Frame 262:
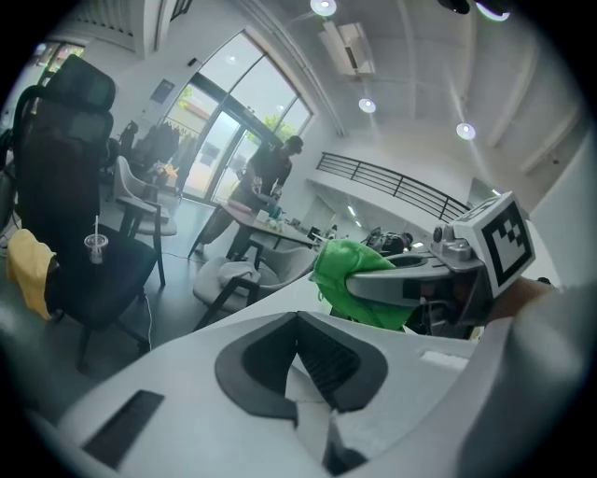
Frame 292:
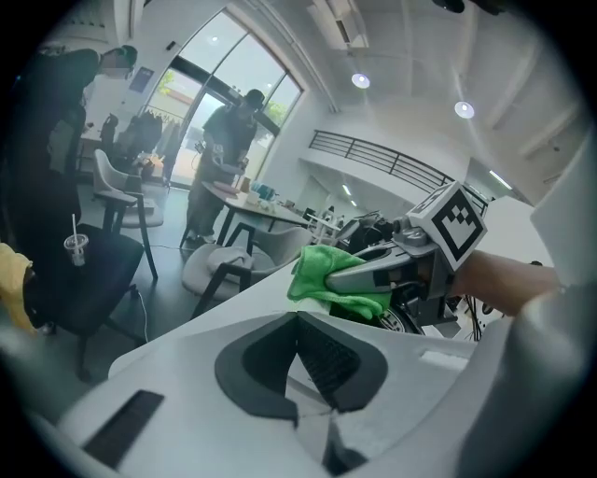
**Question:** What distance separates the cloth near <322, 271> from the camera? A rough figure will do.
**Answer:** ~17 centimeters.

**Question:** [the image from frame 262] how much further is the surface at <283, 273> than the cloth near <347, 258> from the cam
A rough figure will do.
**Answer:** ~73 centimeters.

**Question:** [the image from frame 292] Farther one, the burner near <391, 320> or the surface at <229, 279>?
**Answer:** The surface at <229, 279>.

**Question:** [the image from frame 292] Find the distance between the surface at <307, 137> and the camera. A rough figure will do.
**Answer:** ~439 centimeters.

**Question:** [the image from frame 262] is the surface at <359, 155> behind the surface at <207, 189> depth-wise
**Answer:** Yes.

